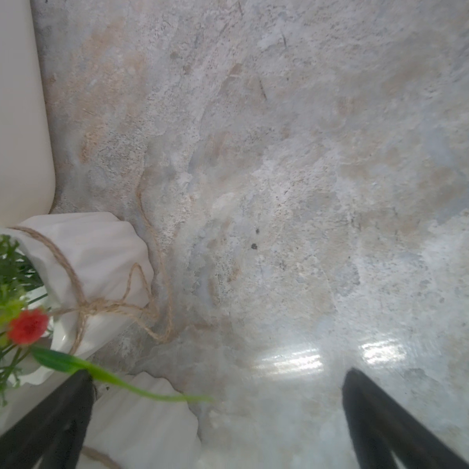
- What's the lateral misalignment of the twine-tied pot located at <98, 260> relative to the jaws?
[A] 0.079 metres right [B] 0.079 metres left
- [B]
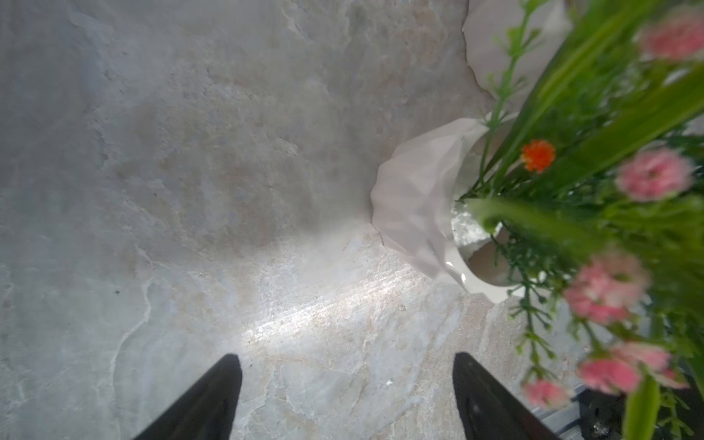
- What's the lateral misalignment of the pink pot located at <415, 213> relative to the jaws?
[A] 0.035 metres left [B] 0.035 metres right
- [B]
